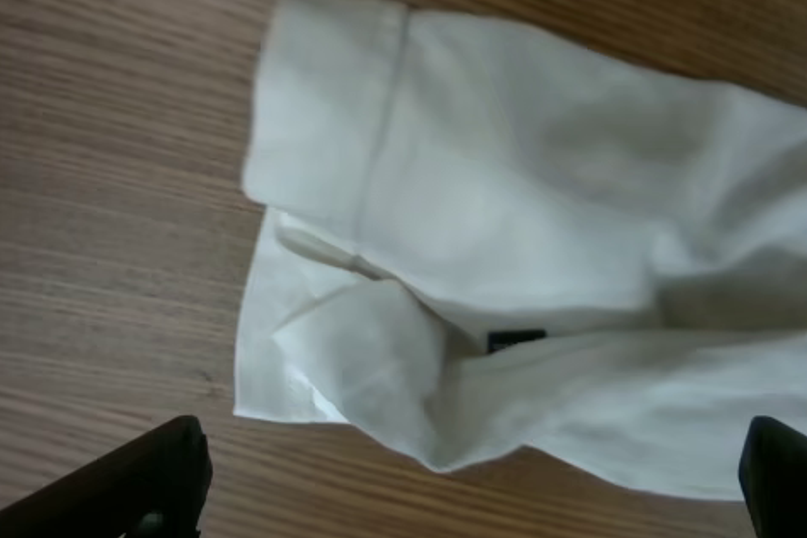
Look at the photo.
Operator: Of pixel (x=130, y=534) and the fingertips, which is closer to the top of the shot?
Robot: The fingertips are nearer the top of the shot than pixel (x=130, y=534).
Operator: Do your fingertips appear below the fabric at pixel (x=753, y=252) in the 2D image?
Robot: Yes.
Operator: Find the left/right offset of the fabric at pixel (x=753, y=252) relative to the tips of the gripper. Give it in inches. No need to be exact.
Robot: 3 inches to the right, more or less.
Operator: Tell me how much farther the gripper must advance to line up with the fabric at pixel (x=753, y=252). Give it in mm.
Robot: 82 millimeters more.
